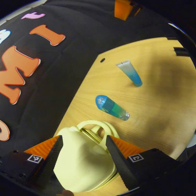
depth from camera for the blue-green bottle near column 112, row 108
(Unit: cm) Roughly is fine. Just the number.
23
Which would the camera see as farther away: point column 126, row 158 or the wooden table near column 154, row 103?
wooden table near column 154, row 103
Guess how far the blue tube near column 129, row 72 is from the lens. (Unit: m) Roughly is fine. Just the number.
0.28
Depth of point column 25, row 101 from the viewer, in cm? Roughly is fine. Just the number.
45
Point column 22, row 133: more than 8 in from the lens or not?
yes
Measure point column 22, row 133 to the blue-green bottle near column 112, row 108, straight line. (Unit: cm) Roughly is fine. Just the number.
71
